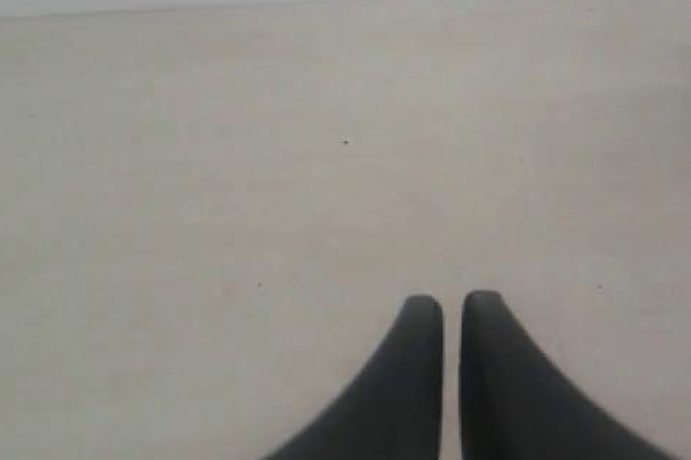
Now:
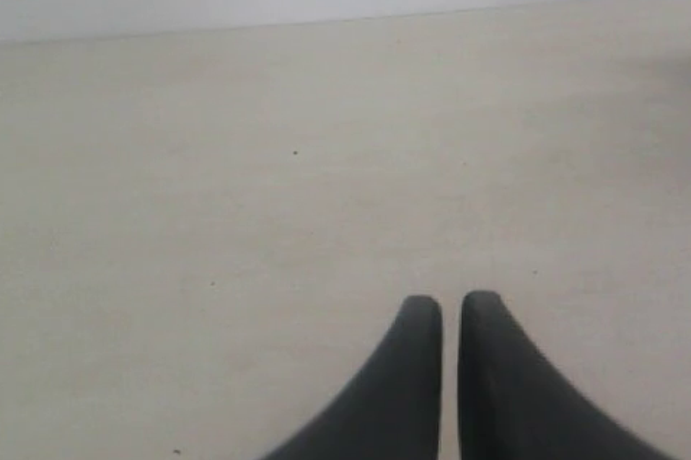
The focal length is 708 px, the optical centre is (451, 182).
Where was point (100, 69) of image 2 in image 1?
[147, 44]
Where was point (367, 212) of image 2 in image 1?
[417, 210]
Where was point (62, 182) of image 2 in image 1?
[106, 164]
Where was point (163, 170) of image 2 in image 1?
[208, 155]
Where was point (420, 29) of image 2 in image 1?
[475, 8]
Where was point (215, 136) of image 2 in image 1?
[262, 119]
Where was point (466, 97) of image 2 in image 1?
[524, 85]
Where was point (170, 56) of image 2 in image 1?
[218, 32]
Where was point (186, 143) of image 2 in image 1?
[232, 126]
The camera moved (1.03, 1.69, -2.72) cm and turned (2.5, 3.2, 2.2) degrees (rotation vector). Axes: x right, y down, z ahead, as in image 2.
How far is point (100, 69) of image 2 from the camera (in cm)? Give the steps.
In image 1: (147, 44)
Lens distortion: small
Corrected for the turn = (147, 44) rotated by (-2.5, -3.2, -2.2) degrees = (97, 85)
Disparity in y = 85 - 69 = 16 px
Pixels from centre = 85 - 182 = -97 px
Depth = (focal length * move down - pixels from centre * move ahead) / disparity = (708 * 1.69 - (-97) * (-2.72)) / 16 = (1196.52 - 263.84) / 16 = 932.68 / 16 = 58.3 cm
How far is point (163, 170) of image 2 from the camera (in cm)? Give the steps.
In image 1: (208, 155)
Lens distortion: small
Corrected for the turn = (208, 155) rotated by (-2.5, -3.2, -2.2) degrees = (163, 196)
Disparity in y = 196 - 170 = 26 px
Pixels from centre = 196 - 182 = 14 px
Depth = (focal length * move down - pixels from centre * move ahead) / disparity = (708 * 1.69 - 14 * (-2.72)) / 26 = (1196.52 - (-38.08)) / 26 = 1234.6 / 26 = 47.5 cm
